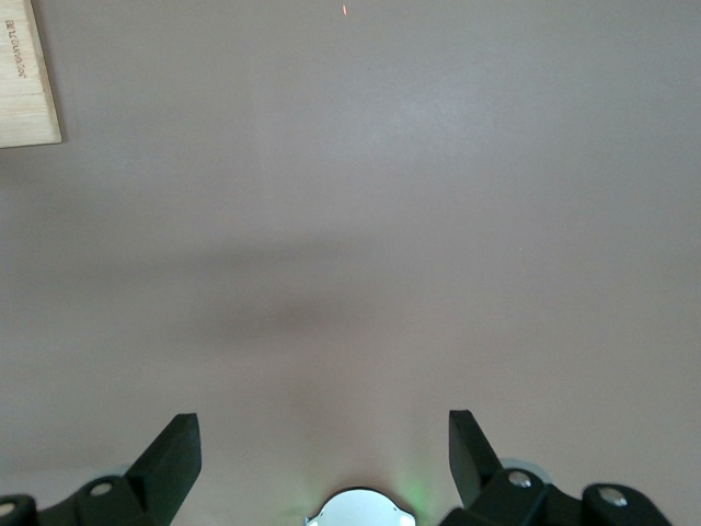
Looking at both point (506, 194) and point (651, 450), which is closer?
point (506, 194)

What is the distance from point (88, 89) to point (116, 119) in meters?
0.05

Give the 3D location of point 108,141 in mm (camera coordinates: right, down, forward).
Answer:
(-347, -175, 598)

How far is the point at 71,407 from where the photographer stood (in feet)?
2.27

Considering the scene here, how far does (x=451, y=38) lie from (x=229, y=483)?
775 mm

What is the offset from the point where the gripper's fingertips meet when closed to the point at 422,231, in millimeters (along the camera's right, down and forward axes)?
(112, -108, 458)

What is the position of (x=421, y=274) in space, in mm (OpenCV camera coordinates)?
(102, 15, 636)

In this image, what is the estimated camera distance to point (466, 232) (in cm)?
62.1

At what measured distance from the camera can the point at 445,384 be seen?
674 mm

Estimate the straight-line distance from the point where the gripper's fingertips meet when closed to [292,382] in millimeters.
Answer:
536

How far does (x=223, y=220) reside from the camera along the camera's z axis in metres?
0.62

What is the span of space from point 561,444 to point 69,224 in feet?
2.78

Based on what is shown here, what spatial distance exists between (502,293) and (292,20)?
1.594 feet

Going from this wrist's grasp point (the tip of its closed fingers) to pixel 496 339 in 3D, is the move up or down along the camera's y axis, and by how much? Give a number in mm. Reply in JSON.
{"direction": "down", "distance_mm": 56}

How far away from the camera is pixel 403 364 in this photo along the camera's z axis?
2.191 feet

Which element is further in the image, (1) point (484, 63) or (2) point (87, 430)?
(2) point (87, 430)

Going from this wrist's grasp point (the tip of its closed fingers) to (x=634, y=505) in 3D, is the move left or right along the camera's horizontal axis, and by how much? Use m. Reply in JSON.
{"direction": "right", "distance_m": 0.072}

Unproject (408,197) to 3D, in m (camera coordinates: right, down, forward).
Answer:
(0.079, -0.096, 0.611)

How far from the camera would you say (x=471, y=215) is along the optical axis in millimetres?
616

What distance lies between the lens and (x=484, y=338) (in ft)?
2.15

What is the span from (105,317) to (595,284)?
753 millimetres

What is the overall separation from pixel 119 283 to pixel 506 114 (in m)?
0.62

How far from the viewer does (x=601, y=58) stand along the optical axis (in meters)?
0.57

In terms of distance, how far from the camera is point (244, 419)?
692 mm

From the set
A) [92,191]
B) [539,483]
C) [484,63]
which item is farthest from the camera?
[92,191]

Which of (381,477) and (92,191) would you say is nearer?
(92,191)

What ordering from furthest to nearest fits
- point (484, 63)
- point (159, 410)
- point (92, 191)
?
point (159, 410), point (92, 191), point (484, 63)
